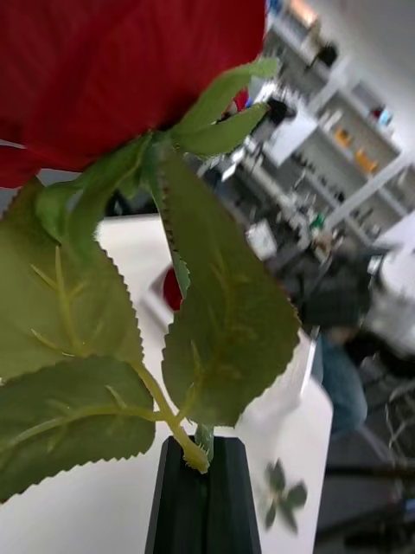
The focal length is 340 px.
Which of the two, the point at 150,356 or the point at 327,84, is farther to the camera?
the point at 327,84

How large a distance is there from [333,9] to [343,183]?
2439 millimetres

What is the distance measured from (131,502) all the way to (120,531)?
0.108 feet

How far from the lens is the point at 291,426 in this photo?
0.751m

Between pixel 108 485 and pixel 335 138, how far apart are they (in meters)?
5.775

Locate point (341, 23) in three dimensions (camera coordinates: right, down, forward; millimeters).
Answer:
(1941, -3613, 4776)

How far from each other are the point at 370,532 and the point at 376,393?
2.868 m

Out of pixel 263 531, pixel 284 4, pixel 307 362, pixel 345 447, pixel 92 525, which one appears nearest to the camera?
pixel 92 525

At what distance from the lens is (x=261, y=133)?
201.8cm

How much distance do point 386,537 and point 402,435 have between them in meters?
2.793

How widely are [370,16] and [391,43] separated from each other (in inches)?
18.40

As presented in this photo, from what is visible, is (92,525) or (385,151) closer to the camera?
(92,525)

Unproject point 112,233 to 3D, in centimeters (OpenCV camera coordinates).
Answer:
(-20.6, -9.8, 75.5)

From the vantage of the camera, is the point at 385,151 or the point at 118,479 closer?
the point at 118,479

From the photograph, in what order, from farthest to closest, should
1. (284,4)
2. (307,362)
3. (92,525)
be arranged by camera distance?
(284,4)
(307,362)
(92,525)

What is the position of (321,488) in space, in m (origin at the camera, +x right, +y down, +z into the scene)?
(0.234, 0.428, 0.679)

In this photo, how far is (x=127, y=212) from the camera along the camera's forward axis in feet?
7.099

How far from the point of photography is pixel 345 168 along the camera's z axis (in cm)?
525.7

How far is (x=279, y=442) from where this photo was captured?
2.242 feet

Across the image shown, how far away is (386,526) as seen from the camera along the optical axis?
3.268 feet

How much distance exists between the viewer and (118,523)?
385 millimetres

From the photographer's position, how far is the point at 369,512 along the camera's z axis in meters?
1.052

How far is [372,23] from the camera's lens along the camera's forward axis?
4.527m
